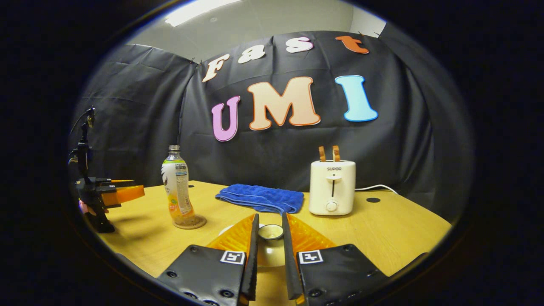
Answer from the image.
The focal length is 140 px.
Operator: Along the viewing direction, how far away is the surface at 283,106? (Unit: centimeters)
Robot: Approximately 69.2 centimeters.
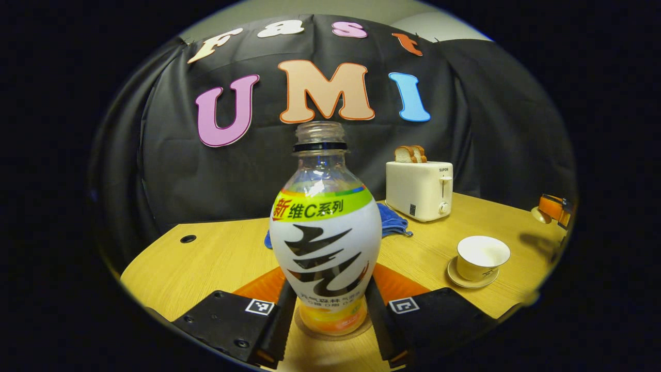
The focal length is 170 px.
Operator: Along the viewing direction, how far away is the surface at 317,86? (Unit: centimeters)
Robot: Approximately 51.8 centimeters.
